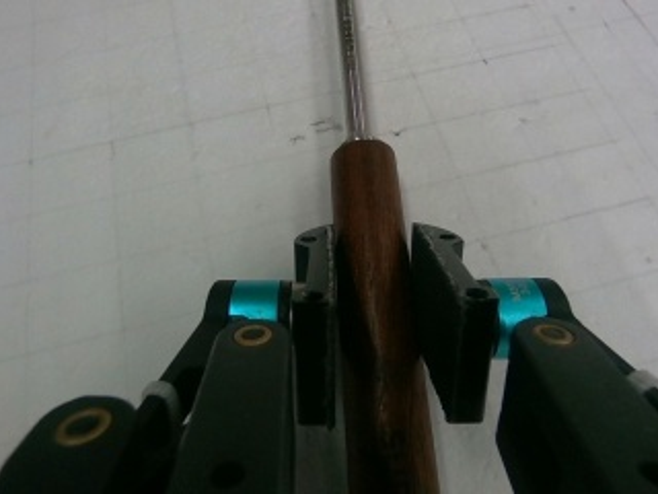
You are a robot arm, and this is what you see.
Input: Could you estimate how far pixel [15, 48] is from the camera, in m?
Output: 0.15 m
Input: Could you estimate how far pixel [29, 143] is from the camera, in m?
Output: 0.14 m
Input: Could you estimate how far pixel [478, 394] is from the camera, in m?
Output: 0.07 m
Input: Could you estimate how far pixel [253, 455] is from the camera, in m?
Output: 0.04 m
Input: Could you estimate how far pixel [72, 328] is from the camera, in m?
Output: 0.11 m
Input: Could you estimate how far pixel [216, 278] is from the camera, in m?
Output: 0.12 m
